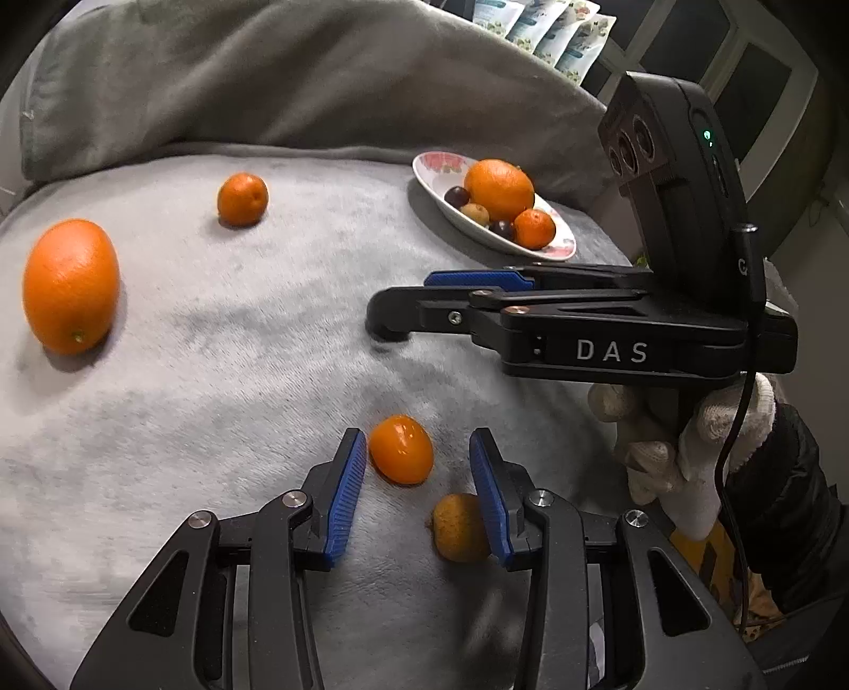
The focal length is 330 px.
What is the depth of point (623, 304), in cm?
8.1
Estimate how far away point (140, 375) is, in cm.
10.9
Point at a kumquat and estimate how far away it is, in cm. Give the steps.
Position in the image: (400, 448)
Endpoints: (376, 425), (428, 477)
Apparent span = √((428 - 376)² + (477 - 425)²) = 74 px
True span ≈ 2.9 cm
Distance from the camera = focal length · true span / apparent span = 330 · 2.9 / 74 = 12.9 cm
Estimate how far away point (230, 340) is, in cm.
13.9
